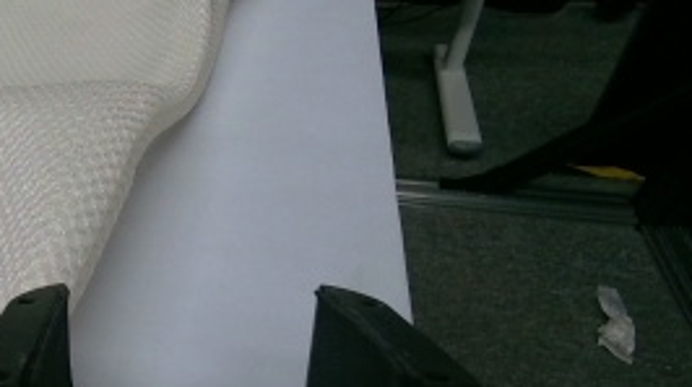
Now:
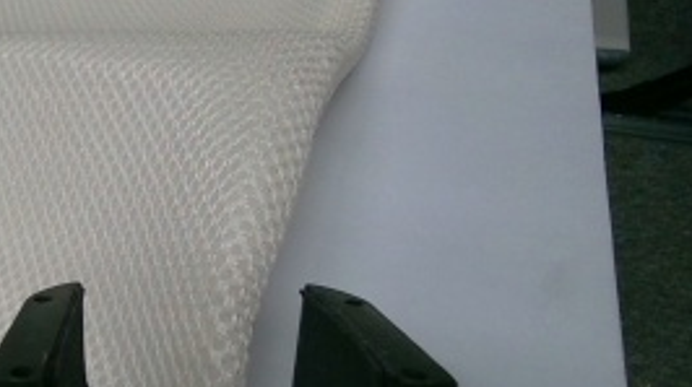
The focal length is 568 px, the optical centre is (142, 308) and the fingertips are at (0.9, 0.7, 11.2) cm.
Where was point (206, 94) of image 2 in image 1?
[29, 131]
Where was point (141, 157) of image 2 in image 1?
out of view
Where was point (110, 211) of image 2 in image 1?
out of view
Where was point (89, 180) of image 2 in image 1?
out of view
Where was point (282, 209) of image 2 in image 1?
[96, 233]
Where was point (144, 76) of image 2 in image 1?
out of view
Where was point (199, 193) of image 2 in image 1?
[18, 219]
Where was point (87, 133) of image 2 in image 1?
out of view
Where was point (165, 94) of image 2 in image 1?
out of view
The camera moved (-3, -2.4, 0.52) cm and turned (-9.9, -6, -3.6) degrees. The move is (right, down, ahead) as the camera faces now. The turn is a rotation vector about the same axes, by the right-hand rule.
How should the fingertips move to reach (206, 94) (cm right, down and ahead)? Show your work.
Same point in image 1: (29, 131)
Lens distortion: small
Without the rotation = (29, 131) rotated by (9.9, 6, 3.6) degrees = (99, 14)
Shift in x = 99 - 206 = -107 px
Pixels from centre = 99 - 142 = -43 px
Depth = (focal length × move right - pixels from centre × move ahead) / shift = (568 × (-3) - (-43) × 0.52) / (-107) = (-1704 - (-22.36)) / (-107) = -1681.64 / (-107) = 15.7 cm
Right of the camera = (x - centre x) × depth / focal length = (206 - 142) × 15.7 / 568 = 1.8 cm
Down from the camera = (y - centre y) × depth / focal length = (94 - 308) × 15.7 / 568 = -5.9 cm
Offset = (right, down, depth) - fingertips = (1.8, -5.9, 15.7) - (0.9, 0.7, 11.2) = (0.9, -6.6, 4.5) cm
If I closed now, would that point be between the fingertips? no
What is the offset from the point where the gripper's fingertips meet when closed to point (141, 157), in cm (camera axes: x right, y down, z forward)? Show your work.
Same point in image 1: out of view, so can't triangulate
Depth by eye ≈ 16.8 cm
Right of the camera = (x - centre x) × depth / focal length = (141 - 142) × 16.8 / 568 = 0.0 cm
Down from the camera = (y - centre y) × depth / focal length = (157 - 308) × 16.8 / 568 = -4.5 cm
Offset = (right, down, depth) - fingertips = (0.0, -4.5, 16.8) - (0.9, 0.7, 11.2) = (-0.9, -5.2, 5.6) cm
If I closed now, would that point be between the fingertips? no
